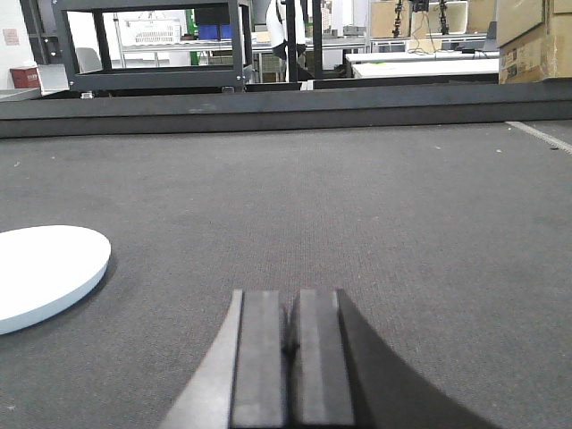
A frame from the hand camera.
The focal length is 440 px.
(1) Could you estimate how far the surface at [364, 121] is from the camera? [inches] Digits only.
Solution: 38.5
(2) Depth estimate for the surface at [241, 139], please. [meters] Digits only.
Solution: 0.922
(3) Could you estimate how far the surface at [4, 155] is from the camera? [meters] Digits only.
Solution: 0.874
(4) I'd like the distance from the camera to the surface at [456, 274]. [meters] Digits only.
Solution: 0.423
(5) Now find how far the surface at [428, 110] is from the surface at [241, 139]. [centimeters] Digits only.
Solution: 41.4
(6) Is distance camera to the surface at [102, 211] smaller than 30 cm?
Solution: no
